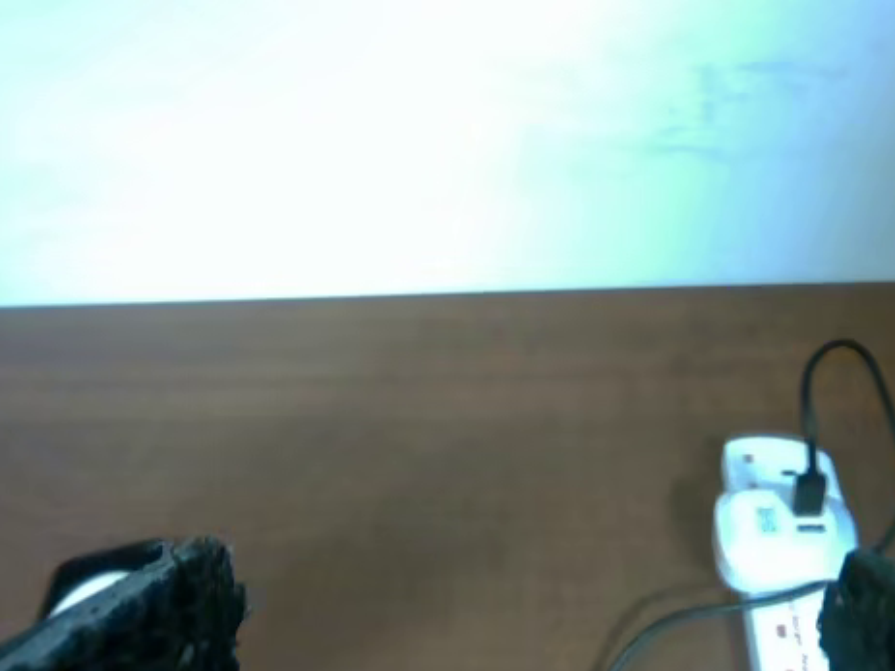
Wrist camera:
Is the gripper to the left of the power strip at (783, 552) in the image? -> Yes
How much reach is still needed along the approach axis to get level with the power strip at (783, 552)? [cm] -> Roughly 17.4 cm
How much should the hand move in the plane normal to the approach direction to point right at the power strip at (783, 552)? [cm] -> 12.3 cm to the right / 15.5 cm down
